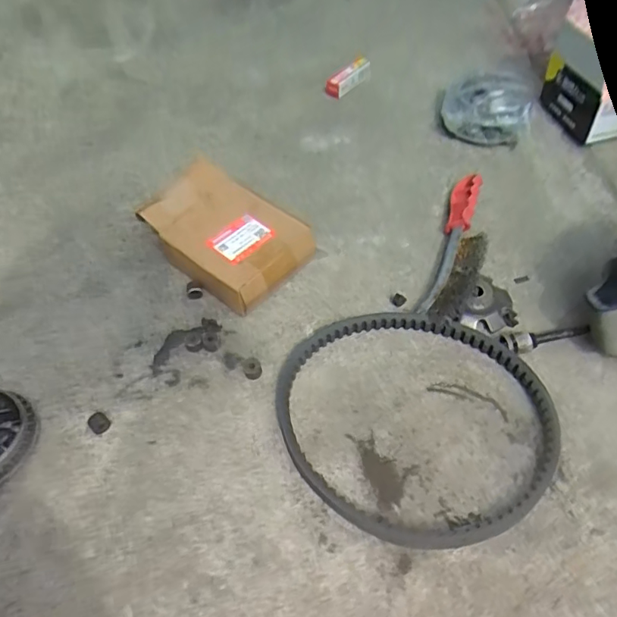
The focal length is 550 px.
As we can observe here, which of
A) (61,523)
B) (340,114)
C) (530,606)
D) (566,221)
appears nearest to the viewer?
(530,606)

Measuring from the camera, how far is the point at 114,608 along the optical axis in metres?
0.434

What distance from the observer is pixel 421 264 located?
2.061 feet

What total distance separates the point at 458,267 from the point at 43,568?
0.469 metres

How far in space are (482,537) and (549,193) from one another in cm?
43.8

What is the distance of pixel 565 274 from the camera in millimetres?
609

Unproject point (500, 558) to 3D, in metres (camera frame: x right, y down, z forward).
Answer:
(0.155, 0.201, 0.442)

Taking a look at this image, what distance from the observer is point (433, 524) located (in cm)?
46.3

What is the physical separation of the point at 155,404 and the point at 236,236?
7.81 inches

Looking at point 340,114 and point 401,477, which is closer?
point 401,477

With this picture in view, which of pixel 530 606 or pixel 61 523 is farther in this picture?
pixel 61 523

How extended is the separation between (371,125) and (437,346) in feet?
1.228

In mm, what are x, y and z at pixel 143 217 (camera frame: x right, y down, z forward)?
(-186, -103, 621)

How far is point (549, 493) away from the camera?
0.470 meters

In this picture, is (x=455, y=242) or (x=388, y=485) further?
(x=455, y=242)

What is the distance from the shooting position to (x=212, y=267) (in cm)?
57.6

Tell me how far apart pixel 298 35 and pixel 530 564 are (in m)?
0.866

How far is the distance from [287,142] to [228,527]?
54.5cm

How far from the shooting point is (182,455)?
1.663 feet

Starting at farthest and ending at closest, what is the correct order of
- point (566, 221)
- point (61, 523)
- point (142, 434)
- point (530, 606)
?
point (566, 221), point (142, 434), point (61, 523), point (530, 606)

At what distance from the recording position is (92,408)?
1.777 ft

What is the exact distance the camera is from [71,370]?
0.561m

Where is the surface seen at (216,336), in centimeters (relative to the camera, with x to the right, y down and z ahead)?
(-9.6, 2.9, 57.2)
